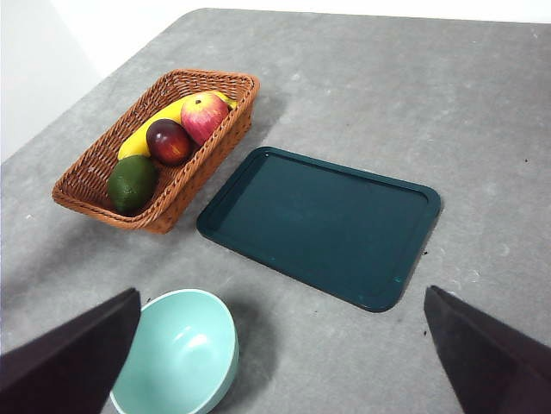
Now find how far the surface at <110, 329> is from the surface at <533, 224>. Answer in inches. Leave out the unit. 16.7
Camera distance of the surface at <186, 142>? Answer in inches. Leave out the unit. 21.7
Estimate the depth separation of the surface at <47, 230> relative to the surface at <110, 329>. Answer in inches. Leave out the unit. 18.5
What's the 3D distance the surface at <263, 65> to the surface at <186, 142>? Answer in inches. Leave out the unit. 10.3
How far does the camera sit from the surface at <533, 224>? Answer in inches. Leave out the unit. 15.8
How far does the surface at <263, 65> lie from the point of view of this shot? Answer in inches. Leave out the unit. 28.5
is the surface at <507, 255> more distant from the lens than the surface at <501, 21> No
